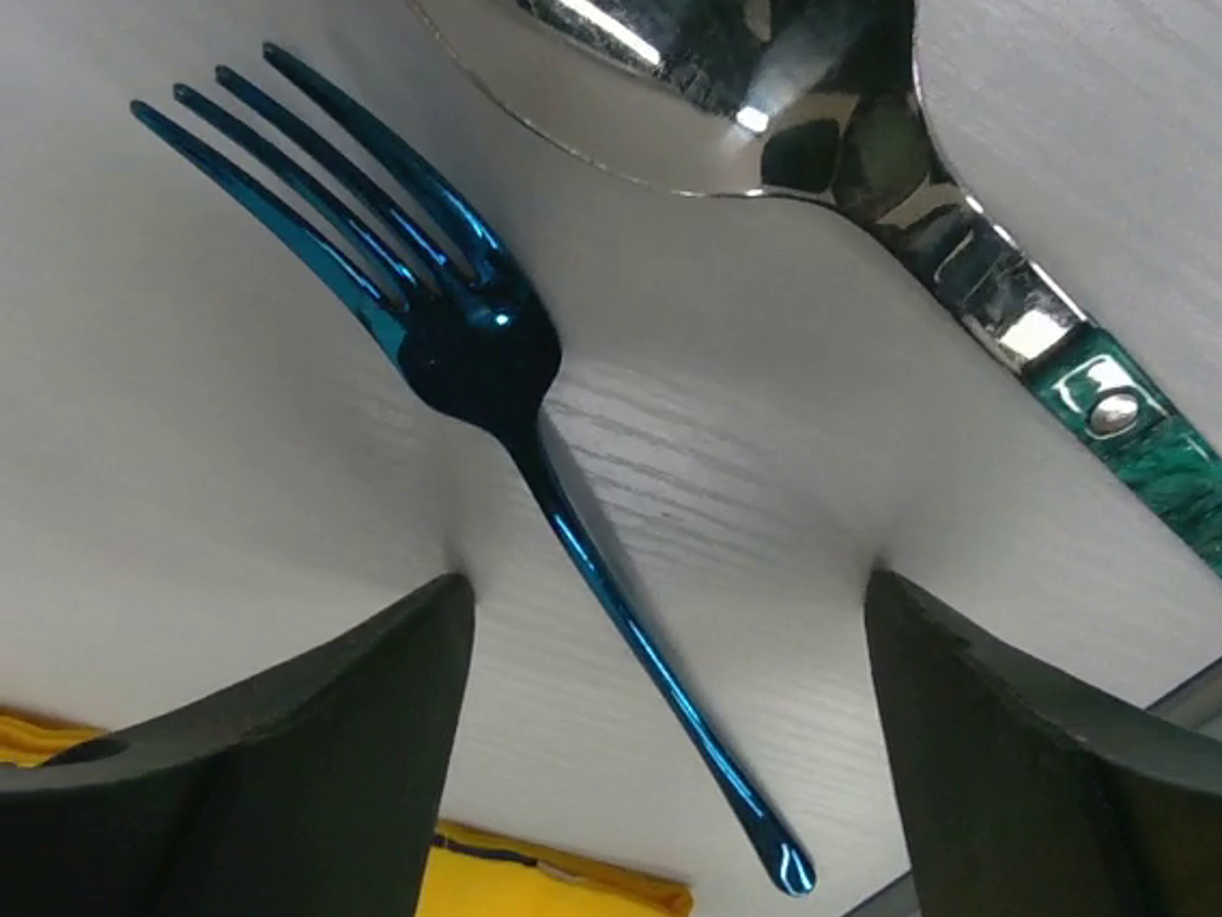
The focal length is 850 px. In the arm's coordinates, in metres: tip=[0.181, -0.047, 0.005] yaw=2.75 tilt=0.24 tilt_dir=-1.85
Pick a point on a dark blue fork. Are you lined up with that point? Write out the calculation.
Dark blue fork: pixel (461, 323)
Where the gripper would land: (667, 586)
Offset right in the image ≈ -0.028 m
Offset up in the image ≈ 0.052 m
Image right, in the arm's axes = (cos(yaw), sin(yaw)) = (cos(2.75), sin(2.75)) = (-0.924, 0.382)
Image up, in the arm's axes = (-sin(yaw), cos(yaw)) = (-0.382, -0.924)
Move = offset right × image right + offset up × image up = -0.028 × (-0.924, 0.382) + 0.052 × (-0.382, -0.924) = (0.006, -0.059) m
Target = tip + move = (0.181, -0.047) + (0.006, -0.059) = (0.187, -0.106) m
Length of the move = √(0.006² + (-0.059)²) = 0.059 m
Lined up (within 0.02 m)? 0.059 ≥ 0.02, so no
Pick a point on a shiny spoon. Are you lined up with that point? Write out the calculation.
Shiny spoon: pixel (739, 72)
Where the gripper would land: (667, 586)
Offset right in the image ≈ 0.009 m
Offset up in the image ≈ 0.086 m
Image right, in the arm's axes = (cos(yaw), sin(yaw)) = (cos(2.75), sin(2.75)) = (-0.924, 0.382)
Image up, in the arm's axes = (-sin(yaw), cos(yaw)) = (-0.382, -0.924)
Move = offset right × image right + offset up × image up = 0.009 × (-0.924, 0.382) + 0.086 × (-0.382, -0.924) = (-0.041, -0.076) m
Target = tip + move = (0.181, -0.047) + (-0.041, -0.076) = (0.140, -0.123) m
Length of the move = √((-0.041)² + (-0.076)²) = 0.086 m
Lined up (within 0.02 m)? 0.086 ≥ 0.02, so no
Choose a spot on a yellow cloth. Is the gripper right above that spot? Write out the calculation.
Yellow cloth: pixel (528, 915)
Where the gripper would land: (667, 586)
Offset right in the image ≈ -0.036 m
Offset up in the image ≈ -0.120 m
Image right, in the arm's axes = (cos(yaw), sin(yaw)) = (cos(2.75), sin(2.75)) = (-0.924, 0.382)
Image up, in the arm's axes = (-sin(yaw), cos(yaw)) = (-0.382, -0.924)
Move = offset right × image right + offset up × image up = -0.036 × (-0.924, 0.382) + (-0.120) × (-0.382, -0.924) = (0.079, 0.097) m
Target = tip + move = (0.181, -0.047) + (0.079, 0.097) = (0.260, 0.050) m
Length of the move = √(0.079² + 0.097²) = 0.125 m
Lined up (within 0.02 m)? 0.125 ≥ 0.02, so no
